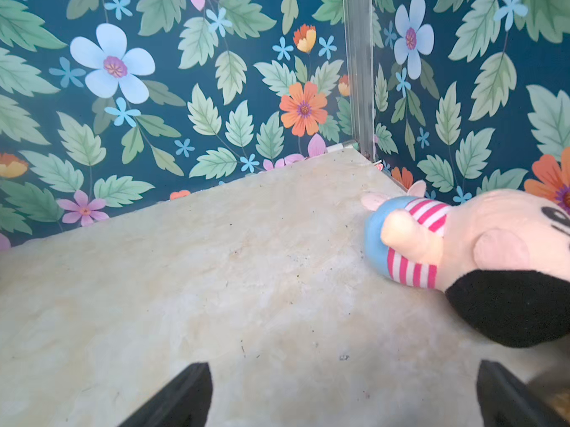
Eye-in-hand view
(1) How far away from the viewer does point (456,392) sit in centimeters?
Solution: 18.1
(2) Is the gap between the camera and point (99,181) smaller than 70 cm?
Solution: yes
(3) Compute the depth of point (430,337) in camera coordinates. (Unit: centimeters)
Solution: 21.5
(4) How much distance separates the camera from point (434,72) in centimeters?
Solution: 33.1
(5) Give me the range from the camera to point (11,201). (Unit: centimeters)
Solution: 48.0
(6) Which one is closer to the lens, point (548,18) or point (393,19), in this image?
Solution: point (548,18)
